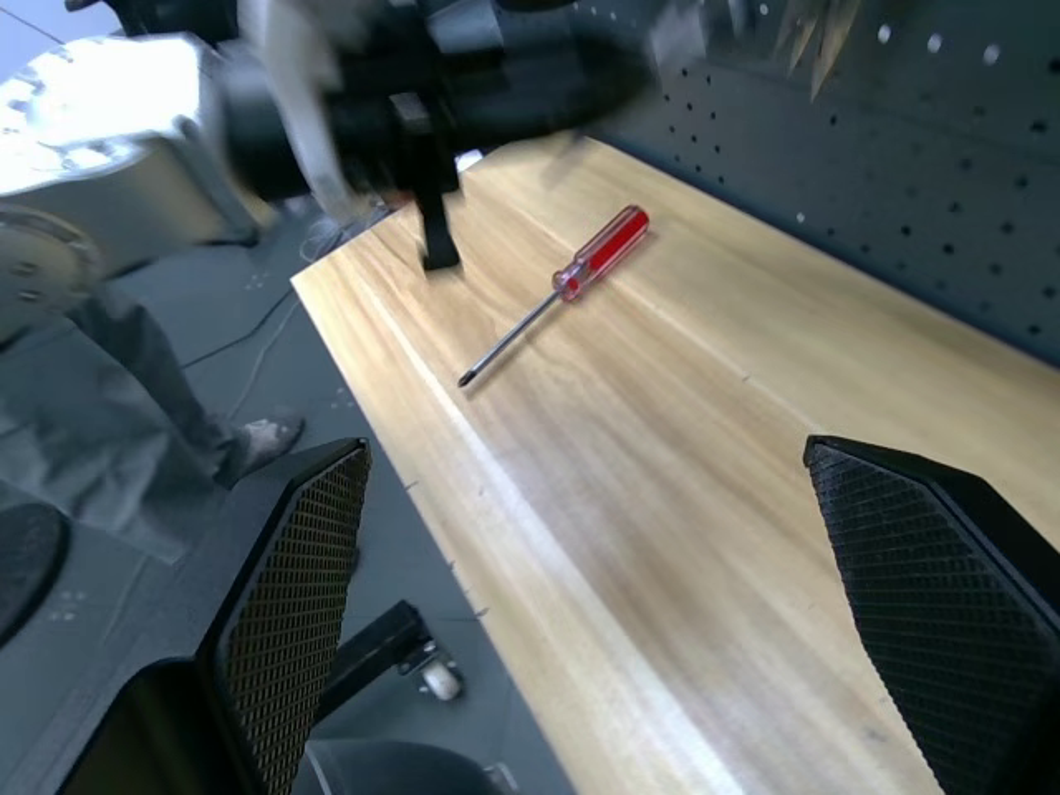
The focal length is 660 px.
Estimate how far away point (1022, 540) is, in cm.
6.7
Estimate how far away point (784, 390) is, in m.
0.35
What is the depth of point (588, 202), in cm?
51.5
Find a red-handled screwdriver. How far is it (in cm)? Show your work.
Location: (626, 227)
Opposite edges: (459, 385), (645, 213)
Span in pixels = √((645 - 459)² + (385 - 213)²) = 253 px
True span ≈ 17.7 cm
Depth = focal length × true span / span in pixels = 660 × 17.7 / 253 = 46.2 cm
